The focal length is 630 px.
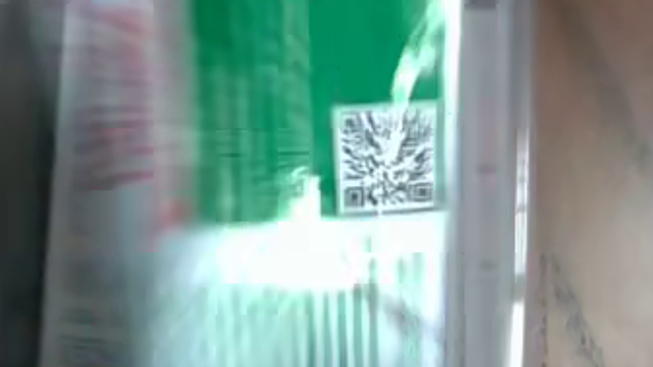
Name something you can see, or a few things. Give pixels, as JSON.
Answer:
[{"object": "green-and-white box", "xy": [298, 94]}]

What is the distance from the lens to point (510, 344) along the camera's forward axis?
0.204 m

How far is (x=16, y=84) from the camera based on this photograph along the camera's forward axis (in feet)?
0.704

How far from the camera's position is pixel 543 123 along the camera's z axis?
0.211 meters

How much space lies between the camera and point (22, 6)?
0.217m

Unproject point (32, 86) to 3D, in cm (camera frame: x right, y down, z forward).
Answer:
(-10.2, -3.4, 21.4)

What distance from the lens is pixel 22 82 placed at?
215mm

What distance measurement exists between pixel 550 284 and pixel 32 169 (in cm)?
17.8

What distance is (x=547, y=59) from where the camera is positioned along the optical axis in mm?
213

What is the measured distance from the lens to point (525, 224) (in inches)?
8.17

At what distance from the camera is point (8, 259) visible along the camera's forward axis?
0.686 feet

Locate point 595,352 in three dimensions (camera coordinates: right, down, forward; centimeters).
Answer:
(8.6, 5.4, 20.4)
